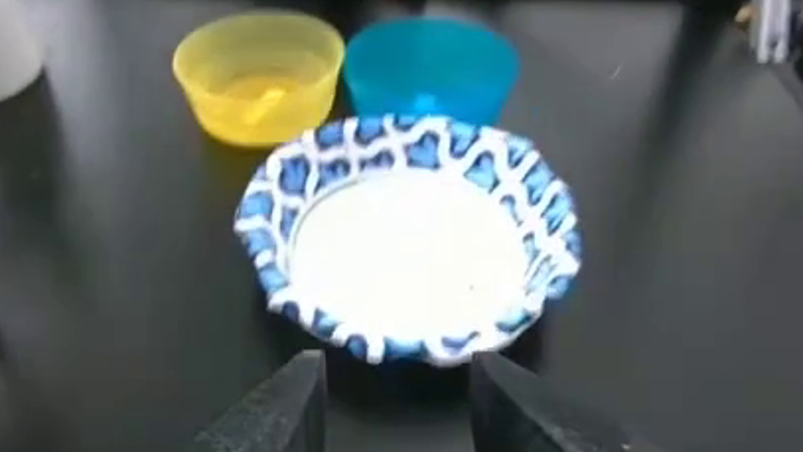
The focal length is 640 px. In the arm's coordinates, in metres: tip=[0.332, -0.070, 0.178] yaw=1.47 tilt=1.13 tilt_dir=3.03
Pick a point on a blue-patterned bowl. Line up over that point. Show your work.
Blue-patterned bowl: pixel (407, 231)
Going straight down, the gripper lands: below the image
Error right in the image ~ 0.030 m
Error up in the image ~ 0.216 m
Image right, in the arm's axes = (cos(yaw), sin(yaw)) = (cos(1.47), sin(1.47)) = (0.101, 0.995)
Image up, in the arm's axes = (-sin(yaw), cos(yaw)) = (-0.995, 0.101)
Move = error right * image right + error up * image up = 0.030 * (0.101, 0.995) + 0.216 * (-0.995, 0.101) = (-0.212, 0.052) m
Goal = tip + move = (0.332, -0.070) + (-0.212, 0.052) = (0.120, -0.018) m
Length of the move = sqrt((-0.212)**2 + 0.052**2) = 0.218 m
Lined up to begin with (within 0.02 m)? 0.218 >= 0.02, so no
